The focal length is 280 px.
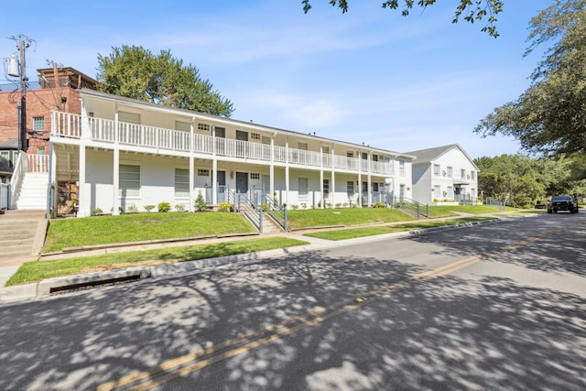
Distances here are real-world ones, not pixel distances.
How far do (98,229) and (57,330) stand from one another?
866 centimetres

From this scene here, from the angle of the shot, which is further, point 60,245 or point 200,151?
point 200,151

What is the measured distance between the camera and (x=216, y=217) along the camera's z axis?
48.4 feet

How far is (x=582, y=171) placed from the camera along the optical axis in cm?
3441

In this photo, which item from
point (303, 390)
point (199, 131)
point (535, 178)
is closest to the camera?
point (303, 390)

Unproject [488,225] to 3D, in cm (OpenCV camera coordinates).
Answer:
(1342, 207, 1945)

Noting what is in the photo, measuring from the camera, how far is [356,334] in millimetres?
3613

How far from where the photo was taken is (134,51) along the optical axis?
30.3 meters

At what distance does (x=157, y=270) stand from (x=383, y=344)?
5834 millimetres

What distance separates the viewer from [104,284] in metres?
6.32

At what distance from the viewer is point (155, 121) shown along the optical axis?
17.1 meters

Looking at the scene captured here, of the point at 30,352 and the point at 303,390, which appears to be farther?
the point at 30,352

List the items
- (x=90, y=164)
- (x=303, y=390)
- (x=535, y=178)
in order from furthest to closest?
1. (x=535, y=178)
2. (x=90, y=164)
3. (x=303, y=390)

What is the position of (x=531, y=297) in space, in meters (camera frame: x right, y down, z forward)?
(4.26, 1.81, 5.06)

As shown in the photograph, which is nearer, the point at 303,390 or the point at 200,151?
the point at 303,390

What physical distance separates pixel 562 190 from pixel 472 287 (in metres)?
70.7

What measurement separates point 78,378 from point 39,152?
31.3 meters

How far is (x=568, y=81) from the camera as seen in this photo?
934 cm

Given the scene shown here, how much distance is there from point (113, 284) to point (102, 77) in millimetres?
31197

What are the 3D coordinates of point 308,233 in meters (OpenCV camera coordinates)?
(0.76, 1.94, 14.30)

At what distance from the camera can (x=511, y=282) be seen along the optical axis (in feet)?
19.5

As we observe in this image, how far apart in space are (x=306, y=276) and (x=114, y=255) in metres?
6.19

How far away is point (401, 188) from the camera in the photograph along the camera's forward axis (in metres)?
33.8
